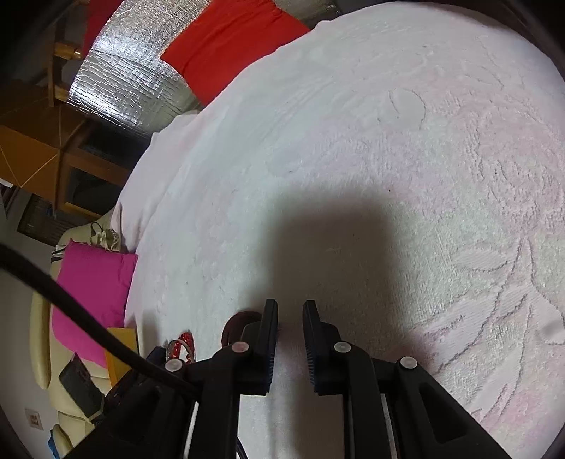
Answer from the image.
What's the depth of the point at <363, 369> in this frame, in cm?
approximately 6.6cm
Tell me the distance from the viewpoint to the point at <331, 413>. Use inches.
approximately 4.2in
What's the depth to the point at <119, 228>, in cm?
approximately 54.2cm
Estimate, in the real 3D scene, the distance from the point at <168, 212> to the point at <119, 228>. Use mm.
approximately 333mm
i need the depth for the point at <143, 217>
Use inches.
approximately 20.0in
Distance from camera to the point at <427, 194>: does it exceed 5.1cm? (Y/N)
Y
